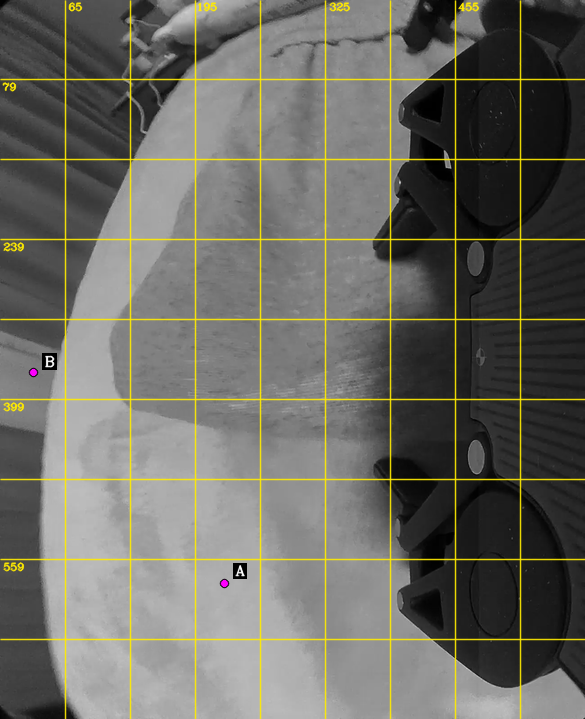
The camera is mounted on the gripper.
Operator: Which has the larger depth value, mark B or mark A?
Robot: mark B
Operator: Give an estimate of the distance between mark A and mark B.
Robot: around 40.2 inches
